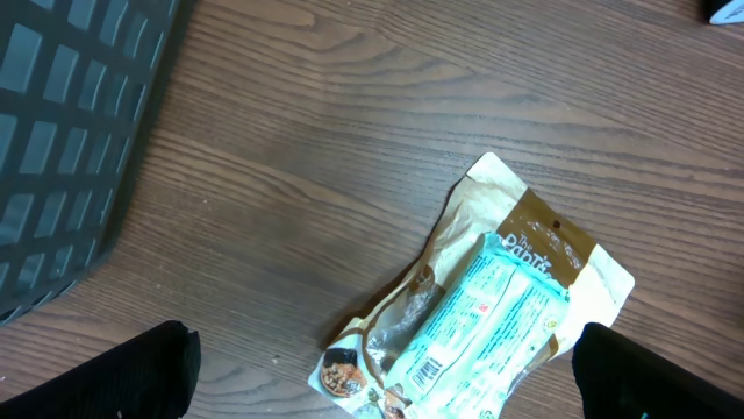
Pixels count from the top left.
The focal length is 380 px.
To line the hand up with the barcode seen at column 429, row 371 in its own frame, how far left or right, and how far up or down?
3.8 centimetres right, 13.8 centimetres down
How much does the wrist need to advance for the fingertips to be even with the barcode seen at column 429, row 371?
about 11.0 centimetres
